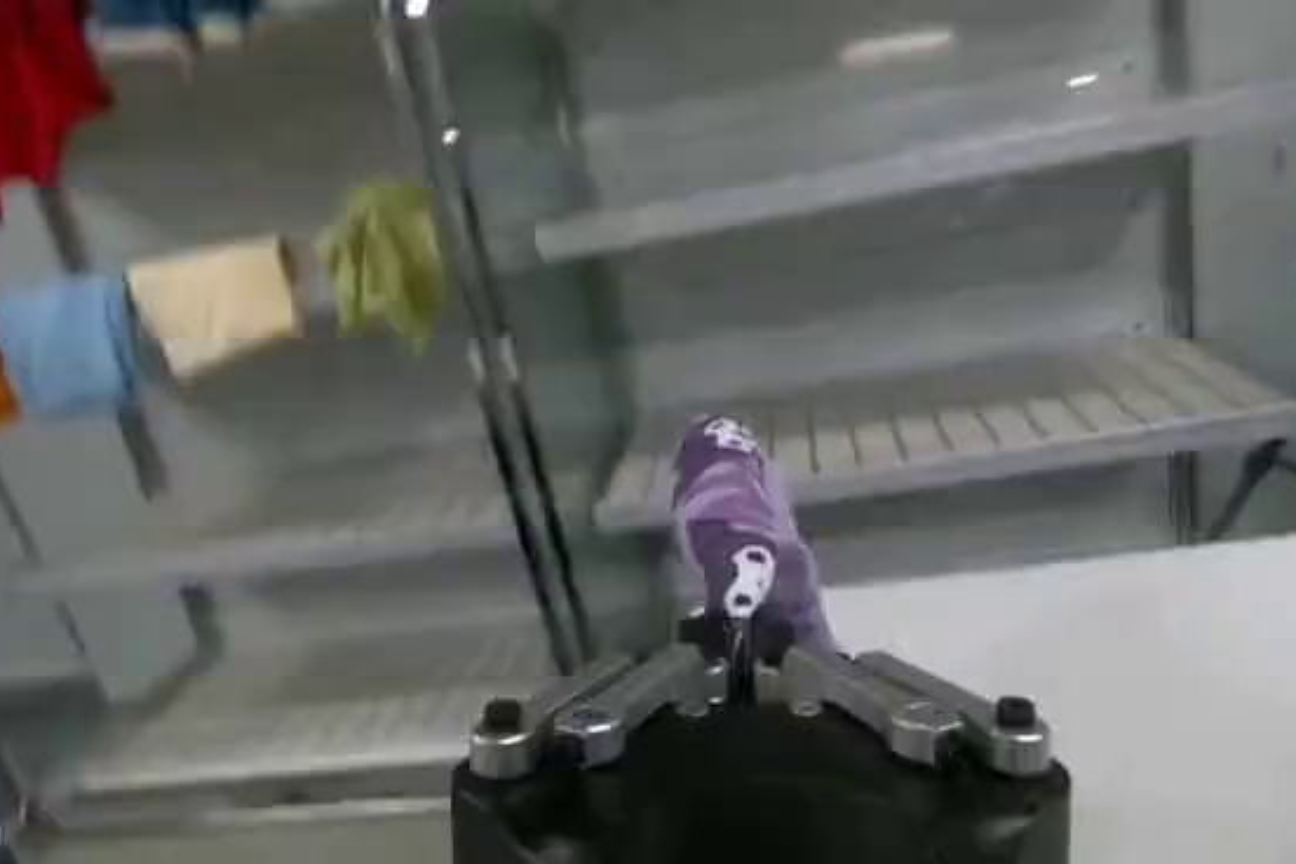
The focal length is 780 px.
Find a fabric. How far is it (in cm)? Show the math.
Position in the image: (62, 325)
Edge pixels: (53, 283), (85, 413)
Span in the image = √((85 - 53)² + (413 - 283)²) = 134 px
Actual span ≈ 17.9 cm
Distance = focal length × actual span / span in the image = 780 × 17.9 / 134 = 104.2 cm
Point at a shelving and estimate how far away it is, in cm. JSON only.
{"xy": [1116, 400], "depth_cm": 105.2}
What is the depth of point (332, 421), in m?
1.454
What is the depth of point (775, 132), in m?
1.232
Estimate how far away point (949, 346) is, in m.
1.302
